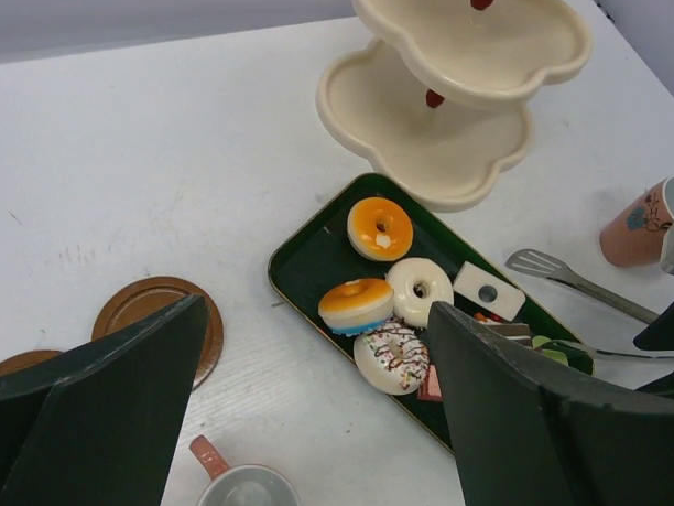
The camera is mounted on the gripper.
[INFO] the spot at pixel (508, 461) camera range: 8.3 centimetres
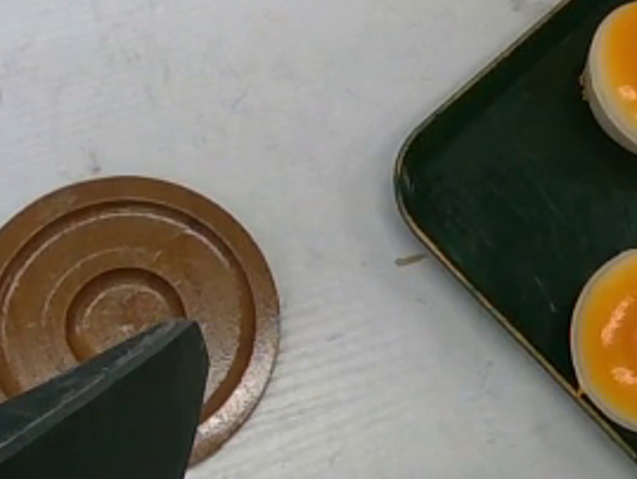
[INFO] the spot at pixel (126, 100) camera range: 37.2 centimetres
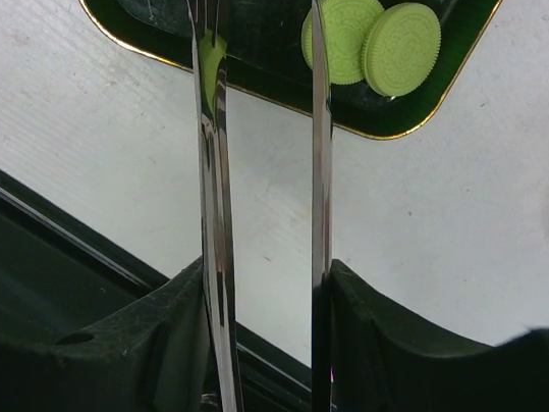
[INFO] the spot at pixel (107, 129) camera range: 21.7 centimetres
